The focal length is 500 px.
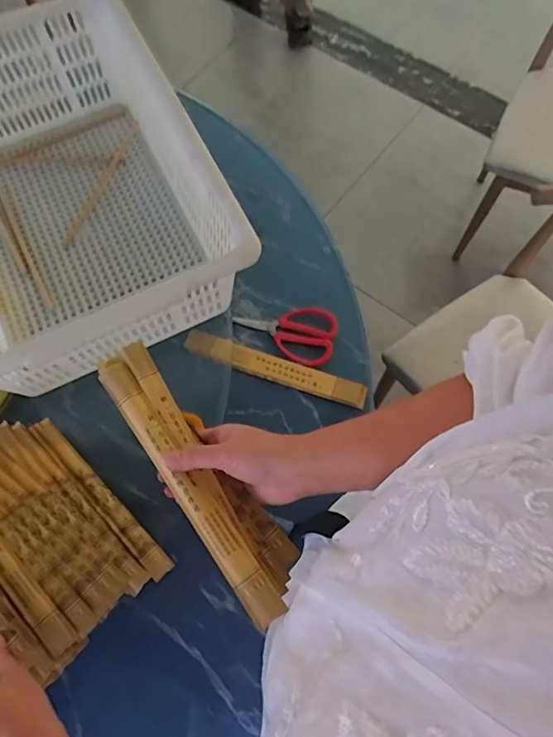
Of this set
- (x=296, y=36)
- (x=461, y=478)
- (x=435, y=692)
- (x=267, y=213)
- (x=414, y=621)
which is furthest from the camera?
(x=296, y=36)

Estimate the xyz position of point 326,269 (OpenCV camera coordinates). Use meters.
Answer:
(0.080, -0.158, 0.793)

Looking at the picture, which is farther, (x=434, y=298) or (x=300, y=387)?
(x=434, y=298)

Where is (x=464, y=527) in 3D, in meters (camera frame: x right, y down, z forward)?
(0.094, 0.079, 0.248)

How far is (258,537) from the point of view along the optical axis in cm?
44.0

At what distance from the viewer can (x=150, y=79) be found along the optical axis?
69.2 centimetres

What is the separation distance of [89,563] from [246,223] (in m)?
0.434

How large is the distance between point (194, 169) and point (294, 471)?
1.422 ft

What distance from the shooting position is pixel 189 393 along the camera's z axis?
2.383 feet

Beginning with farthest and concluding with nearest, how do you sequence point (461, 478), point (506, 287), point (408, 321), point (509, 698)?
point (408, 321), point (506, 287), point (461, 478), point (509, 698)

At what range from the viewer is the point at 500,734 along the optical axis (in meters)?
0.181

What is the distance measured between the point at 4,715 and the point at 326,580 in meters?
0.286

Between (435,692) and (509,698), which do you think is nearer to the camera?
(509,698)

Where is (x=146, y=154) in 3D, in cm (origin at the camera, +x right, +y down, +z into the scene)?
(-22.1, -36.2, 83.9)

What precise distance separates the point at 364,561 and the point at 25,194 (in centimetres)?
80.4

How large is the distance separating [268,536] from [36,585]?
28.4cm

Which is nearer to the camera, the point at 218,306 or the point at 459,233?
the point at 218,306

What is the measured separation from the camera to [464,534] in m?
0.246

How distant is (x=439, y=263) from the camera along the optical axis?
166.7 centimetres

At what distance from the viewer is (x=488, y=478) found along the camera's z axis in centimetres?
25.8

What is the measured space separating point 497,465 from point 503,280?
3.265ft

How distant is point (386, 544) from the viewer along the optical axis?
0.286 meters

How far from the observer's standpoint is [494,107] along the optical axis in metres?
1.829
